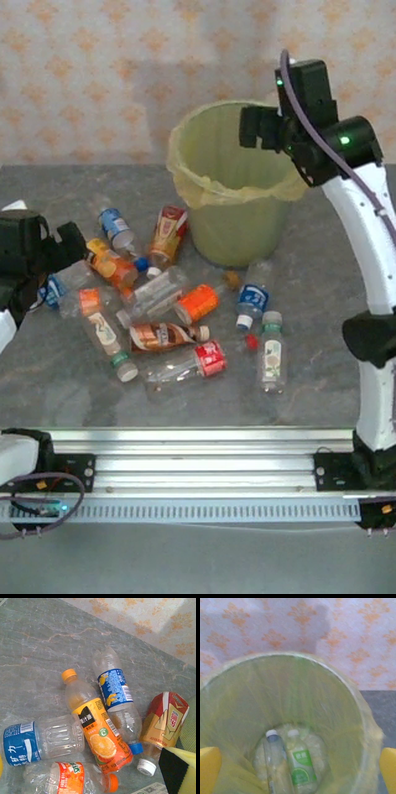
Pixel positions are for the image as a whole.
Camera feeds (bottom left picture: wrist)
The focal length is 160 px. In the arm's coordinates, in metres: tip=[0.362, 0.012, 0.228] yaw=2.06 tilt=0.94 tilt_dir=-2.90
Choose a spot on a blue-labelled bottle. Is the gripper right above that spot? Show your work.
Blue-labelled bottle: at (31, 742)
Spot straight below the gripper: (45, 765)
Error right in the image ≈ -0.023 m
Error up in the image ≈ 0.031 m
Image right, in the arm's axes = (cos(yaw), sin(yaw)) = (cos(2.06), sin(2.06)) = (-0.470, 0.883)
Image up, in the arm's axes = (-sin(yaw), cos(yaw)) = (-0.883, -0.470)
Move = error right × image right + error up × image up = -0.023 × (-0.470, 0.883) + 0.031 × (-0.883, -0.470) = (-0.017, -0.035) m
Target = tip + move = (0.362, 0.012) + (-0.017, -0.035) = (0.345, -0.023) m
Length of the move = √((-0.017)² + (-0.035)²) = 0.039 m
Lined up (within 0.02 m)? 0.039 ≥ 0.02, so no
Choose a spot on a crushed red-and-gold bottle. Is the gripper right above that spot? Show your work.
Crushed red-and-gold bottle: at (164, 722)
Spot straight below the gripper: (45, 765)
Error right in the image ≈ 0.223 m
Error up in the image ≈ 0.078 m
Image right, in the arm's axes = (cos(yaw), sin(yaw)) = (cos(2.06), sin(2.06)) = (-0.470, 0.883)
Image up, in the arm's axes = (-sin(yaw), cos(yaw)) = (-0.883, -0.470)
Move = error right × image right + error up × image up = 0.223 × (-0.470, 0.883) + 0.078 × (-0.883, -0.470) = (-0.174, 0.160) m
Target = tip + move = (0.362, 0.012) + (-0.174, 0.160) = (0.188, 0.172) m
Length of the move = √((-0.174)² + 0.160²) = 0.236 m
Lined up (within 0.02 m)? 0.236 ≥ 0.02, so no
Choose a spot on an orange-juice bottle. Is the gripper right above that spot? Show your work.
Orange-juice bottle: at (100, 735)
Spot straight below the gripper: (45, 765)
Error right in the image ≈ 0.088 m
Error up in the image ≈ 0.050 m
Image right, in the arm's axes = (cos(yaw), sin(yaw)) = (cos(2.06), sin(2.06)) = (-0.470, 0.883)
Image up, in the arm's axes = (-sin(yaw), cos(yaw)) = (-0.883, -0.470)
Move = error right × image right + error up × image up = 0.088 × (-0.470, 0.883) + 0.050 × (-0.883, -0.470) = (-0.086, 0.054) m
Target = tip + move = (0.362, 0.012) + (-0.086, 0.054) = (0.276, 0.066) m
Length of the move = √((-0.086)² + 0.054²) = 0.102 m
Lined up (within 0.02 m)? 0.102 ≥ 0.02, so no
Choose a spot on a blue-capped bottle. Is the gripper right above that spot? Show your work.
Blue-capped bottle: at (116, 692)
Spot straight below the gripper: (45, 765)
Error right in the image ≈ 0.128 m
Error up in the image ≈ 0.136 m
Image right, in the arm's axes = (cos(yaw), sin(yaw)) = (cos(2.06), sin(2.06)) = (-0.470, 0.883)
Image up, in the arm's axes = (-sin(yaw), cos(yaw)) = (-0.883, -0.470)
Move = error right × image right + error up × image up = 0.128 × (-0.470, 0.883) + 0.136 × (-0.883, -0.470) = (-0.180, 0.049) m
Target = tip + move = (0.362, 0.012) + (-0.180, 0.049) = (0.182, 0.061) m
Length of the move = √((-0.180)² + 0.049²) = 0.187 m
Lined up (within 0.02 m)? 0.187 ≥ 0.02, so no
